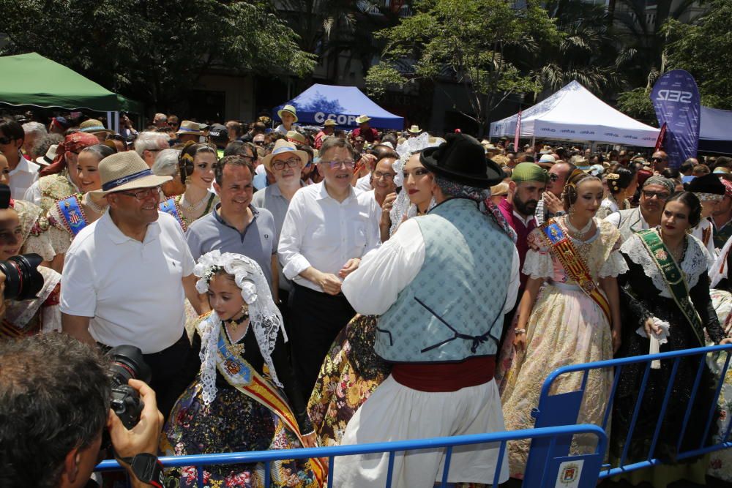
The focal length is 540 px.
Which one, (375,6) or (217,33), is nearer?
(217,33)

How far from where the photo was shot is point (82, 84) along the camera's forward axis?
1127 cm

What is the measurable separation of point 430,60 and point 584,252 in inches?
845

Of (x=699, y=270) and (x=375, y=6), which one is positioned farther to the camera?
(x=375, y=6)

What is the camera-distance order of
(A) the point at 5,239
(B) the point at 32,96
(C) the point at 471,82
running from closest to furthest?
(A) the point at 5,239 < (B) the point at 32,96 < (C) the point at 471,82

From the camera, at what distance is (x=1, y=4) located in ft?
58.6

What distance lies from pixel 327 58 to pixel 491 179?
29.2 meters

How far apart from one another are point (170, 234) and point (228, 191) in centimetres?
64

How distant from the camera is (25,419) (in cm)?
111

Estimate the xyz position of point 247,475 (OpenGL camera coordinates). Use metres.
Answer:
(-0.56, -1.10, -2.53)

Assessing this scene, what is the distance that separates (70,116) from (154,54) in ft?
34.1

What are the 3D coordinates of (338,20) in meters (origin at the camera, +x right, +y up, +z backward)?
(-1.44, 11.71, -27.98)

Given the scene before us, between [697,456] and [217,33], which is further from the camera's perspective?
[217,33]

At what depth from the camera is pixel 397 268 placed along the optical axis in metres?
2.29

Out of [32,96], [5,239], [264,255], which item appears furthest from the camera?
[32,96]

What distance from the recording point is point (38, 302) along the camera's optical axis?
8.99 feet

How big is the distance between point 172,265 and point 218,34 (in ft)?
63.4

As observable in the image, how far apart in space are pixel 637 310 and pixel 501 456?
6.46ft

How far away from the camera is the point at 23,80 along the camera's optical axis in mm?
10641

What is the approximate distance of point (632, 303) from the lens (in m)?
3.77

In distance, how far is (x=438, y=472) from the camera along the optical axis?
2580 mm

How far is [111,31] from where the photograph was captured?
61.0 ft

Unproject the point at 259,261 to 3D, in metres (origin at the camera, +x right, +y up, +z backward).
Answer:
(-0.74, -0.12, -3.72)
